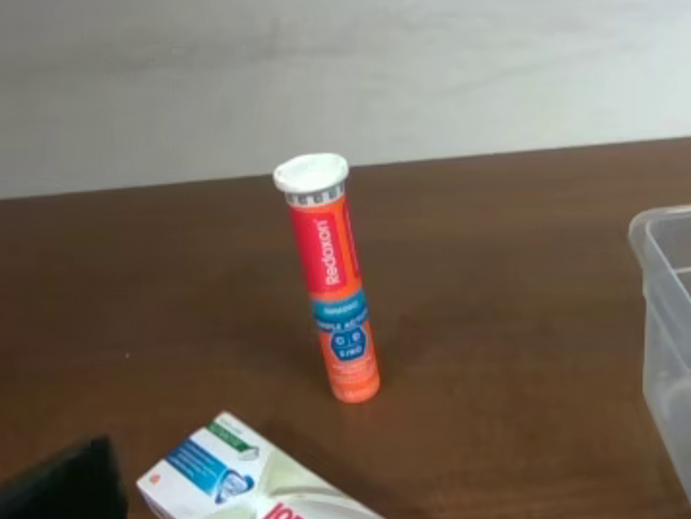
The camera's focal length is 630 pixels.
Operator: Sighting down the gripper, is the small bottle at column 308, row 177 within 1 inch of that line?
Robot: No
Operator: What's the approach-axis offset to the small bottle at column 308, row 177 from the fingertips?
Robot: Roughly 7.6 inches ahead of the tips.
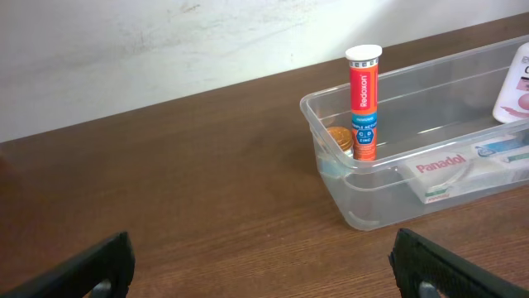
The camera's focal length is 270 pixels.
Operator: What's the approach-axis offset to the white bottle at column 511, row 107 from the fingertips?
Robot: Roughly 9.7 inches ahead of the tips.
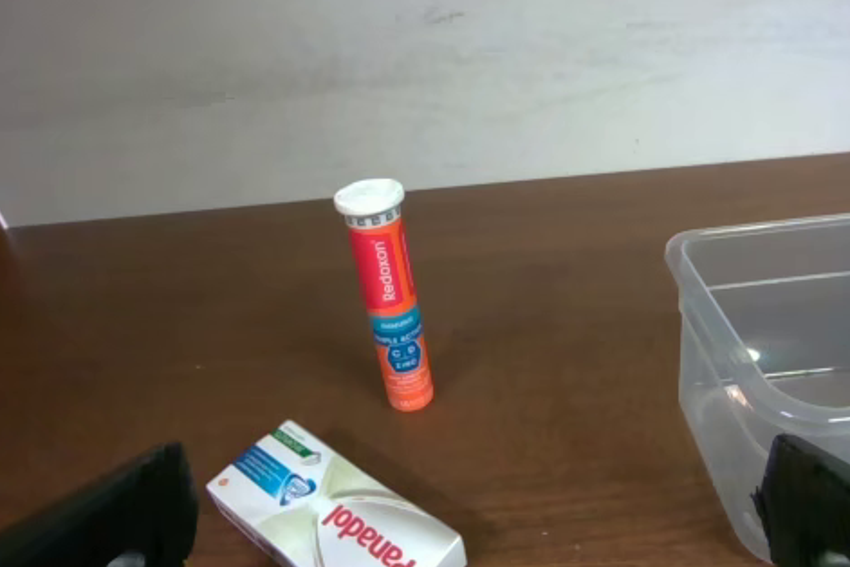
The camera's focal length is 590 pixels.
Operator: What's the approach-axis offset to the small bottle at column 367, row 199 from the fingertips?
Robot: Roughly 7.6 inches ahead of the tips.
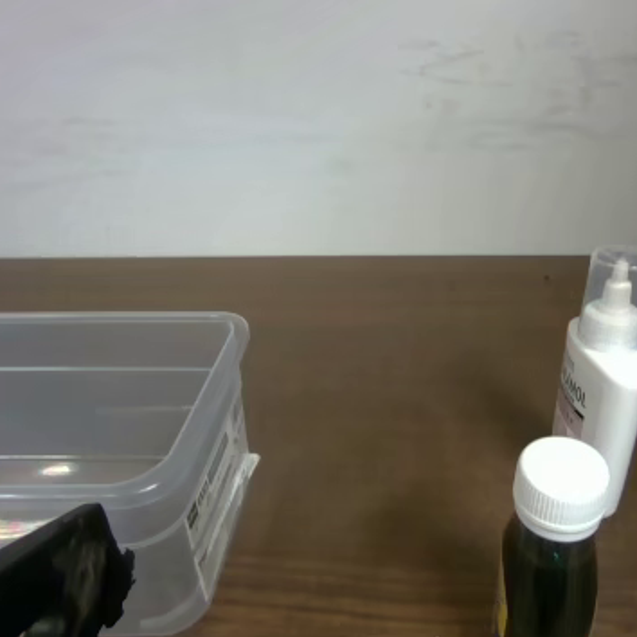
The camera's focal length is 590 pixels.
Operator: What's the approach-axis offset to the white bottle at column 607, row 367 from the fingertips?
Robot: Roughly 6.4 inches ahead of the tips.
